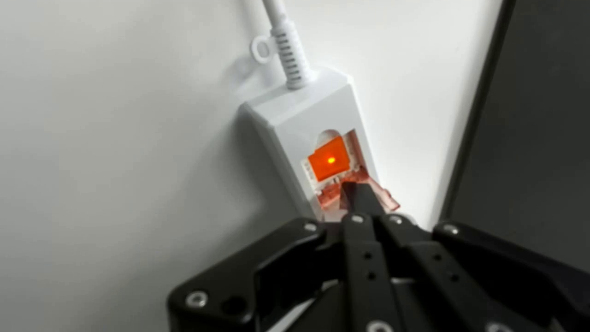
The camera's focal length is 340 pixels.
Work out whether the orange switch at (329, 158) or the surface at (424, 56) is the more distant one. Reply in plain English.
Of the orange switch at (329, 158) and the surface at (424, 56), the more remote from the camera is the surface at (424, 56).
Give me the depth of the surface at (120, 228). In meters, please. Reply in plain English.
The surface at (120, 228) has a depth from the camera of 0.197 meters.
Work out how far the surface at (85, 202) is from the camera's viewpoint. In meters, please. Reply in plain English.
In camera coordinates, the surface at (85, 202) has a depth of 0.182 meters.
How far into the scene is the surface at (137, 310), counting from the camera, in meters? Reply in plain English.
The range from the camera to the surface at (137, 310) is 0.227 meters.
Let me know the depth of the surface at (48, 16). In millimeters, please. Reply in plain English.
The camera sees the surface at (48, 16) at a depth of 142 millimeters.
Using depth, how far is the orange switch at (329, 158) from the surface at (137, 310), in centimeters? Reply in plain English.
The distance separating the orange switch at (329, 158) and the surface at (137, 310) is roughly 16.5 centimeters.
